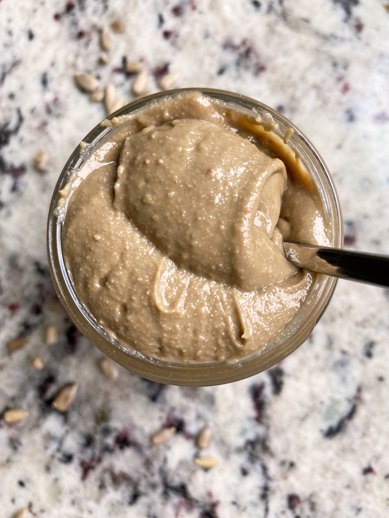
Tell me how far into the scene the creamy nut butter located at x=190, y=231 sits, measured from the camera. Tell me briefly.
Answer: Maybe 18.2 centimeters.
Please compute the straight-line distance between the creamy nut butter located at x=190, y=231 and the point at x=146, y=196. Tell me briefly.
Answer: Close to 1.5 centimeters.
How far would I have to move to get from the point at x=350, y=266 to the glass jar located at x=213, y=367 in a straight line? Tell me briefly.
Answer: 4.9 centimeters or so.
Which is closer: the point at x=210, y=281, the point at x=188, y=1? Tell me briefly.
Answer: The point at x=210, y=281 is nearer the lens.
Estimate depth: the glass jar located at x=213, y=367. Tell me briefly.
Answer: 19.6 centimeters, roughly.
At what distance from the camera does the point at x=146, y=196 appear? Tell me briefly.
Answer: The depth is 18.4 centimeters.
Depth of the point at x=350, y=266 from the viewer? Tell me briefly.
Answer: About 17.4 centimeters from the camera.
